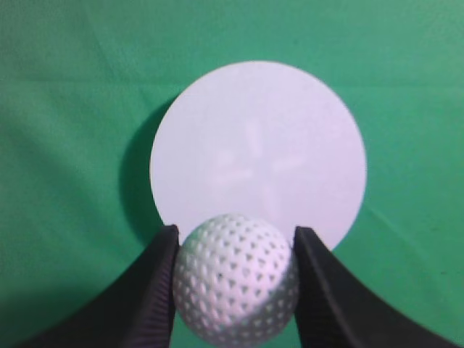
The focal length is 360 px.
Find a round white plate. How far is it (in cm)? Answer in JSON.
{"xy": [258, 141], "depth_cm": 20.1}
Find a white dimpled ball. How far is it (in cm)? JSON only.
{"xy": [235, 270], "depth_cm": 9.8}
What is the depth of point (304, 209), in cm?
20.1
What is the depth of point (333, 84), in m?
0.207
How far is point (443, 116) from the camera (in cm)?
20.3
